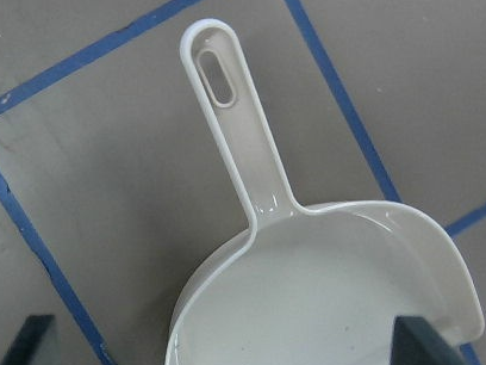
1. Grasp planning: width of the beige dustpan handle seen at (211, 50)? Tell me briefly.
Best guess: 37mm.
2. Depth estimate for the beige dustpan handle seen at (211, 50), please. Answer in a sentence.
I'd say 375mm.
